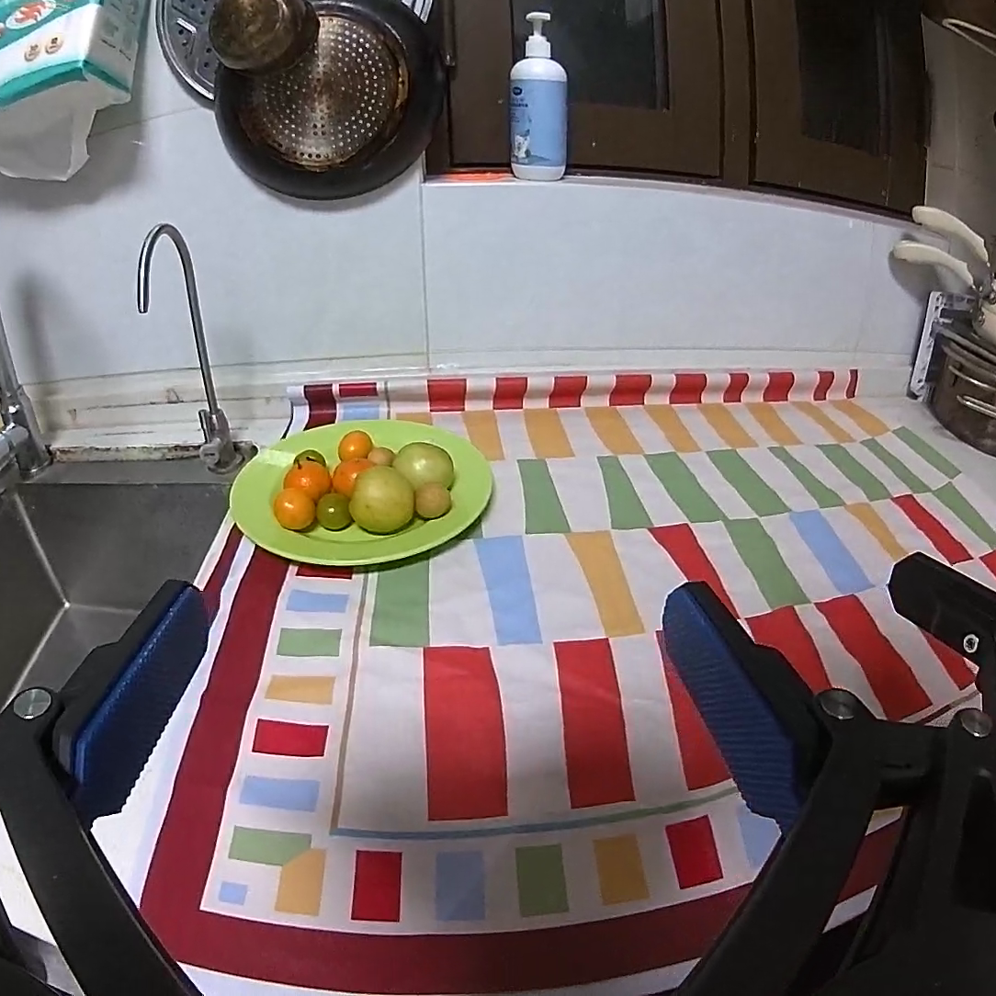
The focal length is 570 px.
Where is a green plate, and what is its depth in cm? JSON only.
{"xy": [260, 480], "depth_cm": 47.9}
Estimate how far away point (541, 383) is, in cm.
60.8
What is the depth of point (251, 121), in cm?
46.2
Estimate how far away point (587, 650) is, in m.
0.320
